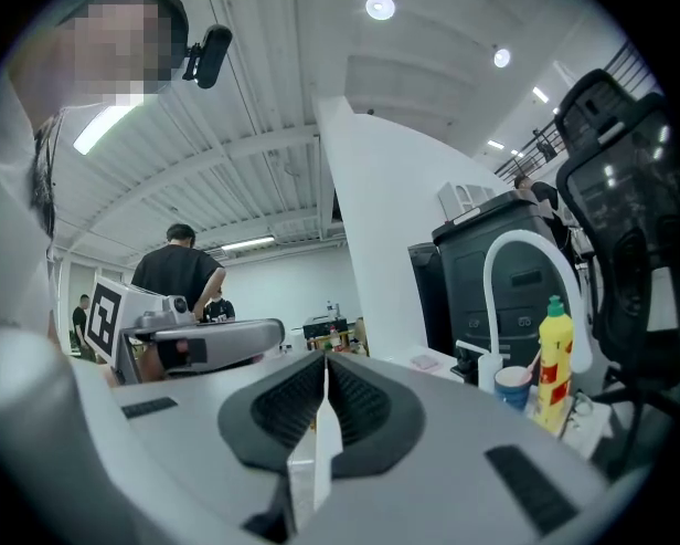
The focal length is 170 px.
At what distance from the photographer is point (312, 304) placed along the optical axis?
364.1 cm

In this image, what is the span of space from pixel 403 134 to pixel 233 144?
2.281 meters

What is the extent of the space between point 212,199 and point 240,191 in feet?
1.697

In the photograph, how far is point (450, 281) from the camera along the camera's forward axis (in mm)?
728

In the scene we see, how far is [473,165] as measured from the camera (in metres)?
1.951

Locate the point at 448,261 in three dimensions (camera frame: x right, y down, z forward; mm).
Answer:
(526, -52, 727)

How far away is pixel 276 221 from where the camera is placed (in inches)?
119.97

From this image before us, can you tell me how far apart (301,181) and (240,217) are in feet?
5.022

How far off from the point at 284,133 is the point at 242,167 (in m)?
0.811

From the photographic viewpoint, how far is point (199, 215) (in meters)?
2.422

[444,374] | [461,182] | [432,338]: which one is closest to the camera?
[444,374]

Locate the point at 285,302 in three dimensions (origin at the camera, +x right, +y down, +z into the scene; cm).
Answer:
(-122.8, 67.5, 360.0)

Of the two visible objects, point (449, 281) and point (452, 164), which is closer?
point (449, 281)

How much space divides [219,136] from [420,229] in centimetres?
234.2

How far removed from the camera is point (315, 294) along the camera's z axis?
12.094 ft

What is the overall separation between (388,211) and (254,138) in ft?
5.476

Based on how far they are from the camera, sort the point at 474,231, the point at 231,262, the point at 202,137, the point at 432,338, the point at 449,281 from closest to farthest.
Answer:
the point at 474,231 → the point at 449,281 → the point at 432,338 → the point at 202,137 → the point at 231,262

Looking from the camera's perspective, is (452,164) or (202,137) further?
(452,164)

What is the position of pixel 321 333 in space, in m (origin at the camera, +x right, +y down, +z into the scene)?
(-0.198, 0.672, 1.768)

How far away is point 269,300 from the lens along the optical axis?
3577mm

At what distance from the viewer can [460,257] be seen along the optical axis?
0.659 m

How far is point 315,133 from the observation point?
1399 millimetres
